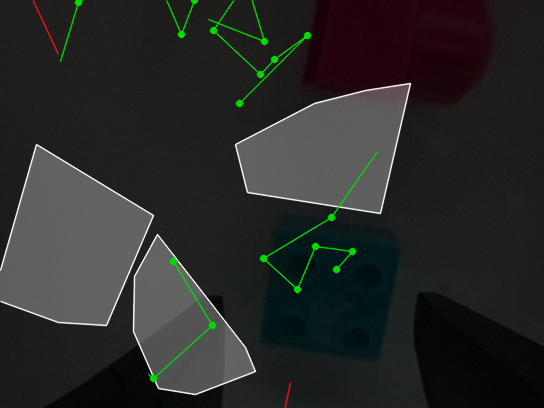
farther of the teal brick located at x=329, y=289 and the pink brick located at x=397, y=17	the teal brick
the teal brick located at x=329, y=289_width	1.3 inches
